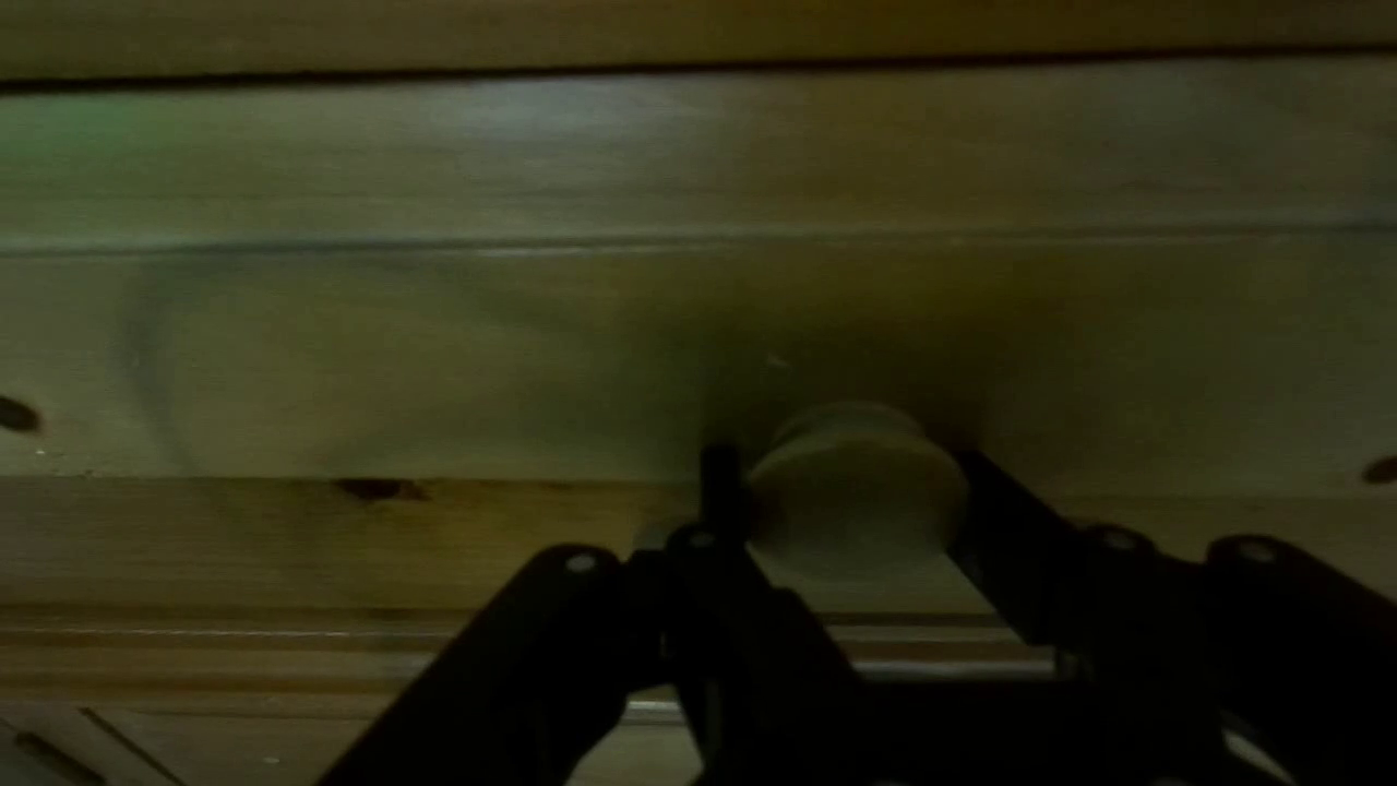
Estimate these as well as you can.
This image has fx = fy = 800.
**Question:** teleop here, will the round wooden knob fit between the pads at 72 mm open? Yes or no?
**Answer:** Yes.

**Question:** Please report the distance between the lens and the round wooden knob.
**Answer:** 146 mm.

